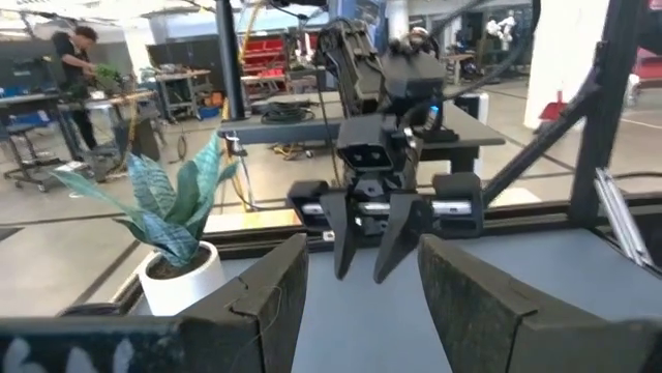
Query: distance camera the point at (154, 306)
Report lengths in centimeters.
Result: Approximately 42.4 centimeters
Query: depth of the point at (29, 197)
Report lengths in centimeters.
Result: Approximately 343.1 centimeters
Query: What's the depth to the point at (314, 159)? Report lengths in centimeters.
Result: Approximately 371.4 centimeters
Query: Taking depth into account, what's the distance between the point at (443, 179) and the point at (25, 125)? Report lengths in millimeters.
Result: Approximately 4700 millimeters
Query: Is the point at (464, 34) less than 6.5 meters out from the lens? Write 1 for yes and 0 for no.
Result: 1
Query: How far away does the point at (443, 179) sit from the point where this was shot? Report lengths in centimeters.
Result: Approximately 28.8 centimeters
